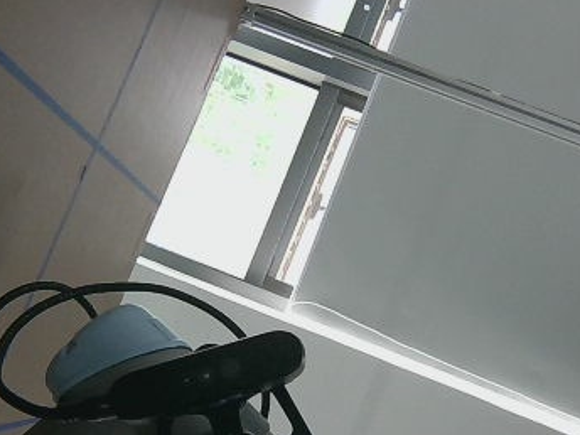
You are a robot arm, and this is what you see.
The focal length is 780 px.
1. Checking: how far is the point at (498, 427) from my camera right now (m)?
2.115 m
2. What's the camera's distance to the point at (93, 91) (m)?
0.959 m
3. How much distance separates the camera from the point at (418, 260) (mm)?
2228 mm
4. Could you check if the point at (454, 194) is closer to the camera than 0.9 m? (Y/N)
N
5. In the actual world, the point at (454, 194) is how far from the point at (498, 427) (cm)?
66.2 cm
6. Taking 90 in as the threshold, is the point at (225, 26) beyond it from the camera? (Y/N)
N
